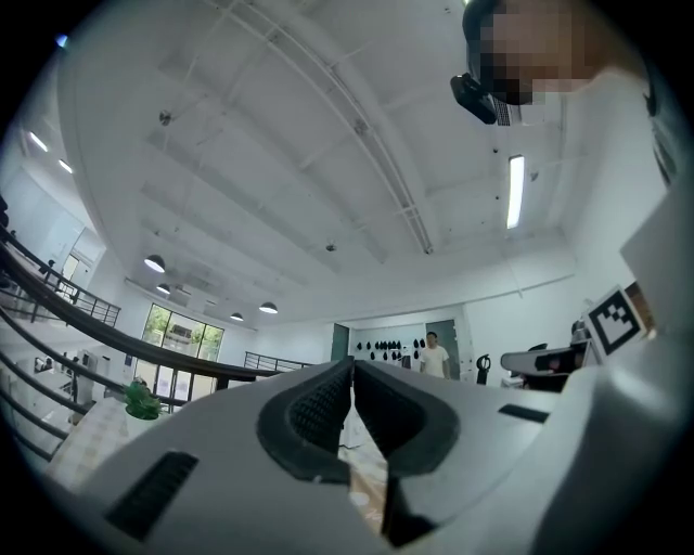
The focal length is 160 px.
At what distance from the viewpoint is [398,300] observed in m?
3.53

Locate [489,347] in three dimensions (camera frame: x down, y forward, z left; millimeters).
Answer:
(1230, 2216, -2447)

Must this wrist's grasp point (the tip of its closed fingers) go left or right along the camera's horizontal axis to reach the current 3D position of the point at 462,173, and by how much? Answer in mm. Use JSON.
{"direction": "right", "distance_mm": 1698}

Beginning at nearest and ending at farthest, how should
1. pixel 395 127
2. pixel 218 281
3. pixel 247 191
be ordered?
pixel 395 127 → pixel 247 191 → pixel 218 281

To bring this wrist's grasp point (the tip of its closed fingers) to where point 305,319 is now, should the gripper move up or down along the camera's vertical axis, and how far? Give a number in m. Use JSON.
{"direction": "down", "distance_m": 1.288}

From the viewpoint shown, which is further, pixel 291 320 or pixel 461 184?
pixel 291 320

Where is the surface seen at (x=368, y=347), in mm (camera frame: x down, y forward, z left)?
(2484, 5499, -654)

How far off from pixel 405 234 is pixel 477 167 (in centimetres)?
184.3

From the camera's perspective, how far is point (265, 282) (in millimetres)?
5399

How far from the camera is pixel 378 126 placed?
4.847 feet

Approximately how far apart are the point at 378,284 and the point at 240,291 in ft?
17.64

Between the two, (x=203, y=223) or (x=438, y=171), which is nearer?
(x=438, y=171)

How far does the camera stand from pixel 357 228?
10.382ft

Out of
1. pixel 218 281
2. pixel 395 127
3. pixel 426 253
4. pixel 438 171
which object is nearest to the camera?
pixel 395 127

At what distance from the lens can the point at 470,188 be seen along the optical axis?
6.584ft

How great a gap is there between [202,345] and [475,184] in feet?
31.41

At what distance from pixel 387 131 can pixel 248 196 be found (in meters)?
2.67

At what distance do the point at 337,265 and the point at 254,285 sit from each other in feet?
10.25

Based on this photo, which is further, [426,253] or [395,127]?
[426,253]

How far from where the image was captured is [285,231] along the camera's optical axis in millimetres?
3427

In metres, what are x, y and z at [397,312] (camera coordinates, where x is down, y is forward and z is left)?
(0.775, 3.449, -1.042)

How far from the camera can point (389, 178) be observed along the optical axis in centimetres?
218.6

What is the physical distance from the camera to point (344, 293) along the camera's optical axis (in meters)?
4.49

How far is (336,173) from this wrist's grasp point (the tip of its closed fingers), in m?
2.75

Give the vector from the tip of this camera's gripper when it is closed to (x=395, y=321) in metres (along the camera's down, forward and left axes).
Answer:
(1.340, 4.853, -1.429)

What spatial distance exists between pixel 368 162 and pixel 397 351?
5.09 metres

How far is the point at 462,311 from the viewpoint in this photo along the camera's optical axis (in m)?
4.01
